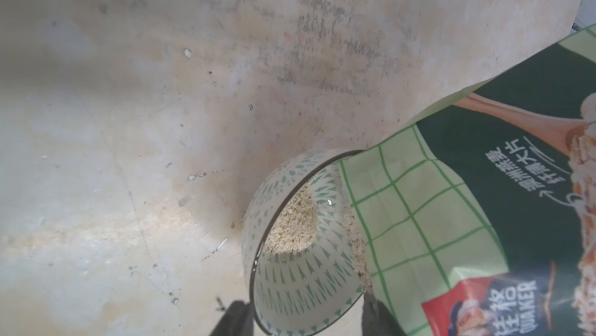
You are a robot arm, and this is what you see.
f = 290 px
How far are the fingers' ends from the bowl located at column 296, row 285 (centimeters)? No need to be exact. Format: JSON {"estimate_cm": 11}
